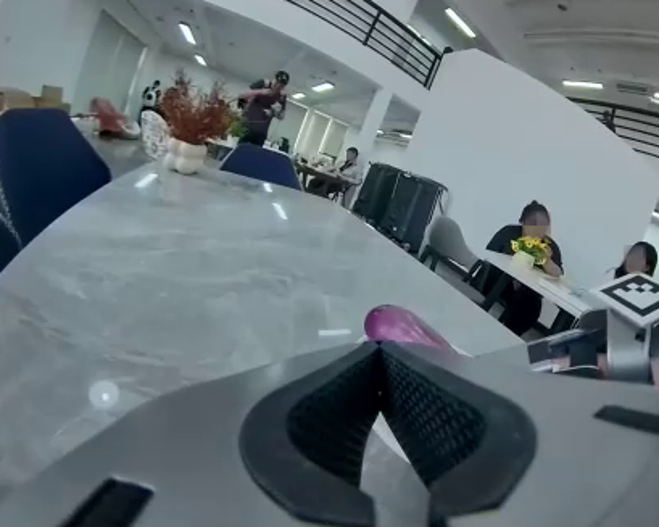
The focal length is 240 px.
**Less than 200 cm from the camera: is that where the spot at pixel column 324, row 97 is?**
nope

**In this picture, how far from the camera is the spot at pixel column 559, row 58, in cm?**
Roughly 329.1 cm from the viewpoint.

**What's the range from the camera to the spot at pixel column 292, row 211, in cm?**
It's roughly 63.4 cm from the lens.

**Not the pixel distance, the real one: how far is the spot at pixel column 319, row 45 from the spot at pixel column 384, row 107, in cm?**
My estimate is 150.6 cm.

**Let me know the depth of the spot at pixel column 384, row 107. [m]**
The depth is 3.635 m.

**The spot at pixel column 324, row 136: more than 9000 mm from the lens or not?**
nope

